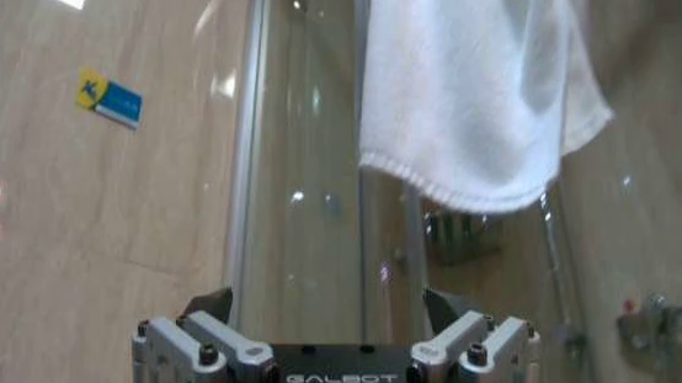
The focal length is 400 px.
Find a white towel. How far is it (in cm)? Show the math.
Location: (480, 84)
Edges: (368, 39), (584, 39)
Size in the image = 584 - 368 = 216 px
Real size ~ 28.0 cm
Depth = focal length * real size / size in the image = 400 * 28.0 / 216 = 51.9 cm
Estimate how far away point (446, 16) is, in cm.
54.2
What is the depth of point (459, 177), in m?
0.46
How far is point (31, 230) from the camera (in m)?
0.66
